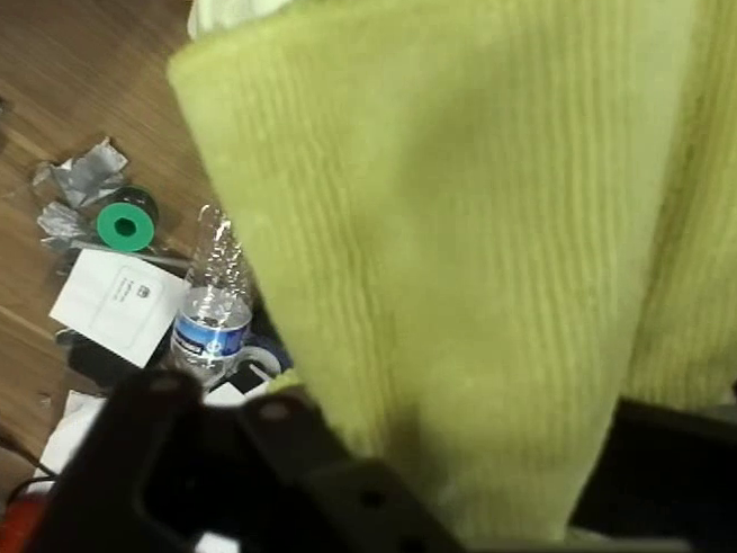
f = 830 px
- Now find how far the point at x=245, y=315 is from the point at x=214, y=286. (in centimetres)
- They're about 3.8 cm apart.
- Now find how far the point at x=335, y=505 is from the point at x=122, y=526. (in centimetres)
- They're about 2.5 cm apart.
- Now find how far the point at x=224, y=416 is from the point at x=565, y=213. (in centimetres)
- They're about 5.9 cm apart.
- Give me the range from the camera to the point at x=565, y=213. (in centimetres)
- About 12.1 cm from the camera.
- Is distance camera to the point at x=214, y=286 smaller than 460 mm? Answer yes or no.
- no
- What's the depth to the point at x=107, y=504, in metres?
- I'd estimate 0.099 m.
